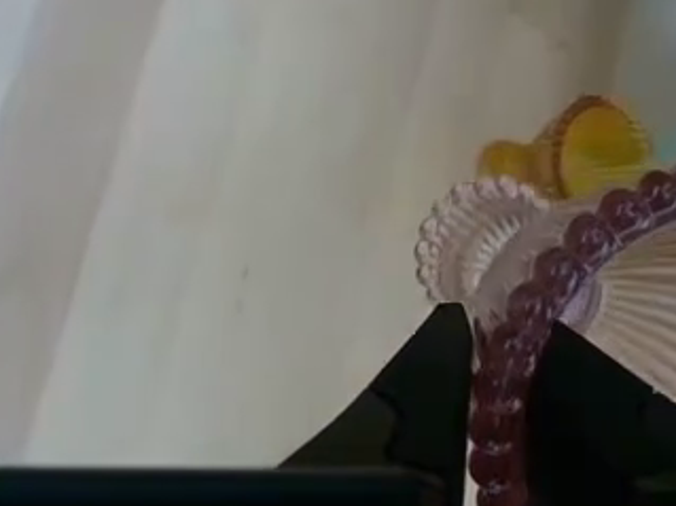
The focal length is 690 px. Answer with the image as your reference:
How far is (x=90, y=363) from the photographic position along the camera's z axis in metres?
0.328

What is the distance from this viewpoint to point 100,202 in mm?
327

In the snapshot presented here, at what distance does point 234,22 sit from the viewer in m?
0.345

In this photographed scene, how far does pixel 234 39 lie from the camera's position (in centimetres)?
34.5

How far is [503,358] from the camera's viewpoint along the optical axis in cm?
8.7

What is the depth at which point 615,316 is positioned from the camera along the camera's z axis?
11.5cm

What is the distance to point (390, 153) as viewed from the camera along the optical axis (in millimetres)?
381

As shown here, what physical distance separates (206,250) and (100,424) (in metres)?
0.091

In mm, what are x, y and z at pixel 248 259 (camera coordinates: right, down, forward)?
(-43, 3, 354)

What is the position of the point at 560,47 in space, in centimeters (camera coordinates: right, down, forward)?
(14.4, -13.3, 42.3)

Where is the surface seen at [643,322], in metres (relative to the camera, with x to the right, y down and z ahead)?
(0.052, 0.012, 0.113)

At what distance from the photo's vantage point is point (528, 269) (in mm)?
89

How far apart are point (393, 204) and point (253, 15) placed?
4.86 inches

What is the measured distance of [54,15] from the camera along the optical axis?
1.034 ft

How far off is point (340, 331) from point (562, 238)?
0.957 feet

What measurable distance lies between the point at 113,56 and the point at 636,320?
0.281 m

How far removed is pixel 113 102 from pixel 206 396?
0.147m

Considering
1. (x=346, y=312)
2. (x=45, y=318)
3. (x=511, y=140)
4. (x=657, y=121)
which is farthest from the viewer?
(x=657, y=121)

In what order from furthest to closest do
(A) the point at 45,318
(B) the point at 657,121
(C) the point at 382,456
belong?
1. (B) the point at 657,121
2. (A) the point at 45,318
3. (C) the point at 382,456

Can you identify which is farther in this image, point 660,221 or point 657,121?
point 657,121

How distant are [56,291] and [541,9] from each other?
0.320 meters

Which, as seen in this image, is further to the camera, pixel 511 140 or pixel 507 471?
pixel 511 140

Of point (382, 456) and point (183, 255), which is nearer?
point (382, 456)
